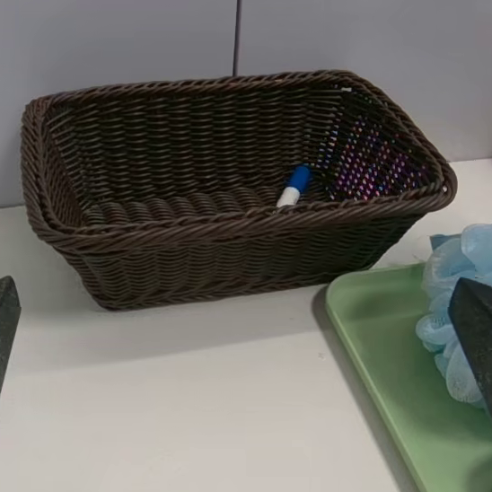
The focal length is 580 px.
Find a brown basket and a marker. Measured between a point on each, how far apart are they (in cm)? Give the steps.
Brown basket: at (162, 160), depth ≈ 52.5 cm
Marker: at (301, 173), depth ≈ 53.8 cm
Difference in the image plane ≈ 12.9 cm
Depth difference = 53.8 - 52.5 = 1.3 cm
Total distance = √(difference in the image plane² + depth difference²) = √(12.9² + 1.3²) = 13.0 cm
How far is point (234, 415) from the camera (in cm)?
37.8
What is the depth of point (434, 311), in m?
0.36
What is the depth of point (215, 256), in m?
0.40
